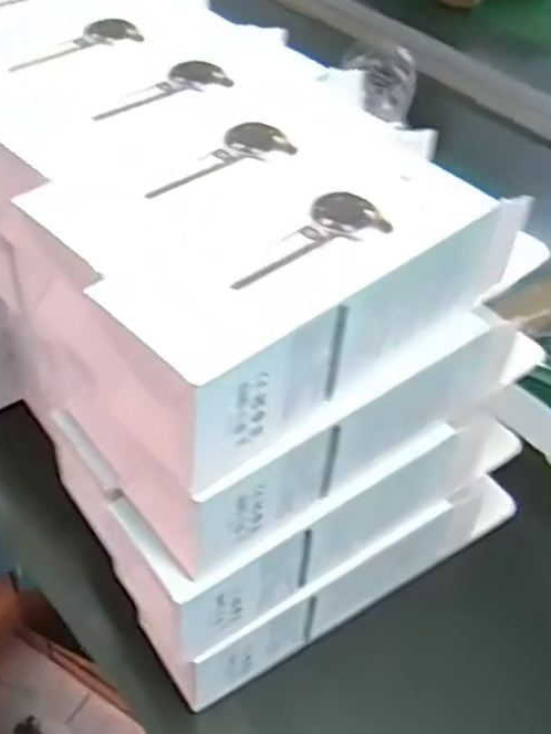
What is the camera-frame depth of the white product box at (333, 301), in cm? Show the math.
Opposite edges: (156, 455), (528, 202)
Actual size across the line of sight ≈ 18.3 cm
Size in pixels = √((528 - 156)² + (455 - 202)²) = 450 px
Focal length ≈ 830 px
Distance = focal length · actual size / size in pixels = 830 · 18.3 / 450 = 33.8 cm
